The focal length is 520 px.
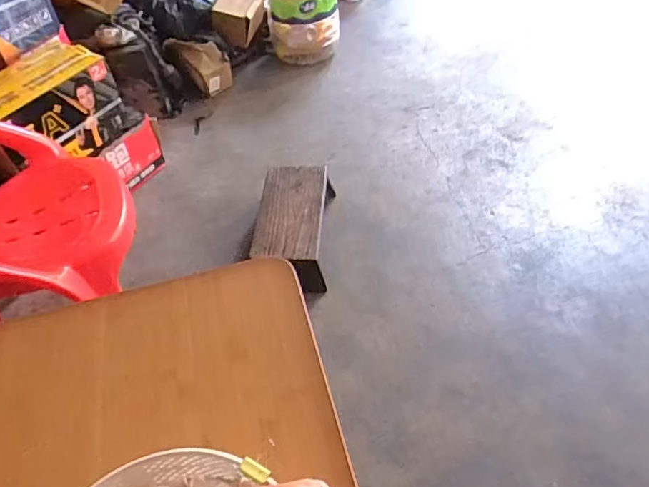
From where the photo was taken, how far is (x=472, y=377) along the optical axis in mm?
1050

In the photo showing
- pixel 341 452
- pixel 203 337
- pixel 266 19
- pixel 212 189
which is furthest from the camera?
pixel 266 19

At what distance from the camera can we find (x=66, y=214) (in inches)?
41.06

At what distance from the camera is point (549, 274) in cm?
123.7

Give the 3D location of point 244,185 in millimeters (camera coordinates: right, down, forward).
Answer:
(-235, -169, 1490)

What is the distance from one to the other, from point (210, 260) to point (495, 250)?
701 mm

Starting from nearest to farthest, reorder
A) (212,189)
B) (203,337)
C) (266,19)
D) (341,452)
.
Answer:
(341,452) → (203,337) → (212,189) → (266,19)

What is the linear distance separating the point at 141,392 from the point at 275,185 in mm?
810

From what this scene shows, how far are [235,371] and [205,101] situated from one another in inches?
56.00

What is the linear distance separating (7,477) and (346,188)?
1086 mm

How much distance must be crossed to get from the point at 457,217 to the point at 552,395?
483 millimetres

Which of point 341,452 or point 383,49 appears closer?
point 341,452

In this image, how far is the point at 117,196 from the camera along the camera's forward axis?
1.055 meters

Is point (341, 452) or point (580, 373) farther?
point (580, 373)

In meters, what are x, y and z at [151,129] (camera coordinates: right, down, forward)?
(-0.503, -0.330, 1.461)

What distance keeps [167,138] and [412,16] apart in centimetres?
123.5

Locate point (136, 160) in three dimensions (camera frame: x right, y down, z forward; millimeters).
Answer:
(-545, -241, 1465)

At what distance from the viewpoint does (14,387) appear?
55.8cm

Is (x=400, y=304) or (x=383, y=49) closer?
(x=400, y=304)

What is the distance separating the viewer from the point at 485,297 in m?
1.173

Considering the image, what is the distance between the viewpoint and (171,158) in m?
1.577

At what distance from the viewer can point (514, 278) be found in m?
1.214

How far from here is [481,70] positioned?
1.819m
